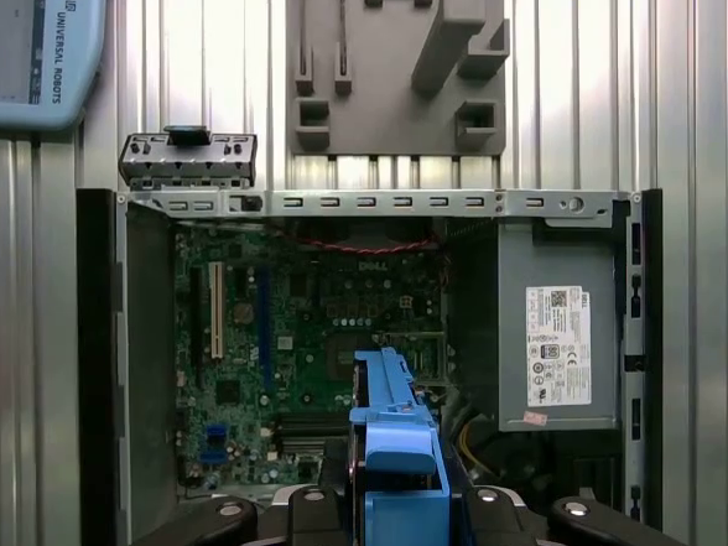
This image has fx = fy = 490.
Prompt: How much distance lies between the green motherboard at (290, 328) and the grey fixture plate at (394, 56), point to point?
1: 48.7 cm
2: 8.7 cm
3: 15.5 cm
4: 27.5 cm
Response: 4

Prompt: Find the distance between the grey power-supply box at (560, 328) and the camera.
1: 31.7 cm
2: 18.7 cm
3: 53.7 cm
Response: 1

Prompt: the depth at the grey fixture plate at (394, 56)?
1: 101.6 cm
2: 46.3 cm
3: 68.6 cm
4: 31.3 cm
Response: 2

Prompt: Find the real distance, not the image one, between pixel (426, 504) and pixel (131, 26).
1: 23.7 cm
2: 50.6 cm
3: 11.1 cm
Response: 2

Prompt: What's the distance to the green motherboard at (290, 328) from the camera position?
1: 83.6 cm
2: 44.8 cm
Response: 2

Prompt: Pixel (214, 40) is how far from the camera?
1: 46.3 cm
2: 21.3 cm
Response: 1

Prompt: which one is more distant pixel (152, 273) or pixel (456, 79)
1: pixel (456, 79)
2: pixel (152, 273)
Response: 1

